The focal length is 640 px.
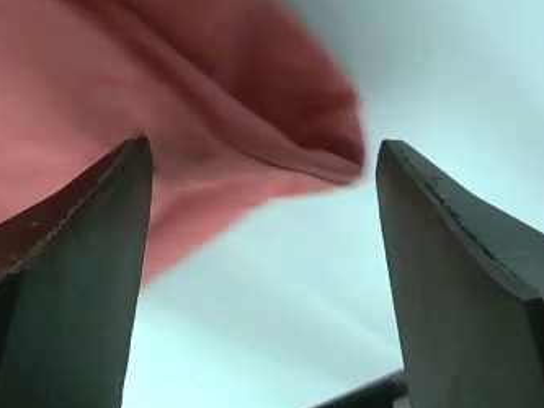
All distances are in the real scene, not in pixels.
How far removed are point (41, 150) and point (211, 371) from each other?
0.116 metres

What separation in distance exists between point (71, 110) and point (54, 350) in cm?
8.0

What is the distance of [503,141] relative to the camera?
0.555 ft

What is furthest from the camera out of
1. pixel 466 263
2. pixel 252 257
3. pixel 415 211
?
pixel 252 257

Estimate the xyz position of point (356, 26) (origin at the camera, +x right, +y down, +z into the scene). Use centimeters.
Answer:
(2.0, -4.2, 14.9)

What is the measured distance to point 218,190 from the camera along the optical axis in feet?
0.542

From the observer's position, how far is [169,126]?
6.01 inches

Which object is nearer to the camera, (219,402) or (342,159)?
(342,159)

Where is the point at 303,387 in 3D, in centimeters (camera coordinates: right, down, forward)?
(1.2, 6.9, 24.8)

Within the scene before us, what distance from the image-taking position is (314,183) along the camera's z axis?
0.166m

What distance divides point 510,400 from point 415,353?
3.7 cm

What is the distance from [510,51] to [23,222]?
11.7 cm

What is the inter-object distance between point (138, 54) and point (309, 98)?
4.2 centimetres

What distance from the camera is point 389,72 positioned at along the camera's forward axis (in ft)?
0.515

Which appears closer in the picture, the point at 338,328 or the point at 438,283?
the point at 438,283

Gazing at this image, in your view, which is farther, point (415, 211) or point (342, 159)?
point (342, 159)

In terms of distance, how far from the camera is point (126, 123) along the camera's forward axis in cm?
15.3

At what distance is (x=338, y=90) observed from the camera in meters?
0.154

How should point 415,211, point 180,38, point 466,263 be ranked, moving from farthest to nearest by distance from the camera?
point 180,38
point 415,211
point 466,263

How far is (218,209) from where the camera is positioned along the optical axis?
0.173 meters

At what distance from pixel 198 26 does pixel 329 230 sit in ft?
0.262

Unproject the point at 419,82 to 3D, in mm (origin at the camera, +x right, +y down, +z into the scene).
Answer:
(37, -31, 159)

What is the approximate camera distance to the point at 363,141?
0.163 m
